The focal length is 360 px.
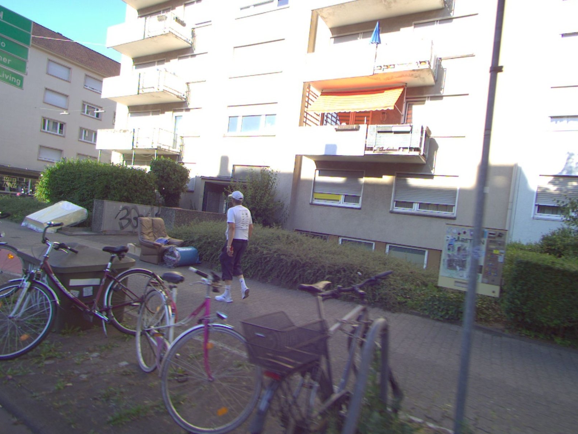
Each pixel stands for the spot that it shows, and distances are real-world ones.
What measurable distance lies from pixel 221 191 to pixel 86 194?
5856 millimetres

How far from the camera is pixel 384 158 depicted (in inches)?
516

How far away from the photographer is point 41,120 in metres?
35.7

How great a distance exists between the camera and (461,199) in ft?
40.9

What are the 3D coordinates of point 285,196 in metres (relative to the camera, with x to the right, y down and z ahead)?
(-0.15, -0.83, 15.52)

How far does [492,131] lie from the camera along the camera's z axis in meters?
2.23

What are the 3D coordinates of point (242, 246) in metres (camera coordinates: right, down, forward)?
(-0.73, 0.45, 5.60)

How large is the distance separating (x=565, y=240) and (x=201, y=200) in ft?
43.9

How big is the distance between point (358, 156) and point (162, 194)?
954 centimetres

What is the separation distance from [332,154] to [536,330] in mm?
9146

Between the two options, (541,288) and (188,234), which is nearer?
(541,288)

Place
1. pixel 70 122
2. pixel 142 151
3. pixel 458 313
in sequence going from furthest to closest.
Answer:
pixel 70 122 > pixel 142 151 > pixel 458 313

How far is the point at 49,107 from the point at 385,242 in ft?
123

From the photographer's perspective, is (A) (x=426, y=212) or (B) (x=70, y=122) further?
(B) (x=70, y=122)

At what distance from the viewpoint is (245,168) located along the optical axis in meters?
17.0

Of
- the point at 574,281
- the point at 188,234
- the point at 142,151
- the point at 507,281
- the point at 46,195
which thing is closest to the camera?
the point at 574,281

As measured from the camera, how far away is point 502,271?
5.49 meters

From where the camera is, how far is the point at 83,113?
3953 centimetres

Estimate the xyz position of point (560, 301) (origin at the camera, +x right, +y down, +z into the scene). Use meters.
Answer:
(3.79, 1.13, 4.94)

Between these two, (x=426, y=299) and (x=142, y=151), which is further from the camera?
(x=142, y=151)

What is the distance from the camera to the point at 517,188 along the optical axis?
1163 centimetres

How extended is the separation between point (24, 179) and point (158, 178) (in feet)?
107

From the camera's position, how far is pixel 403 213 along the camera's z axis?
13.4 m
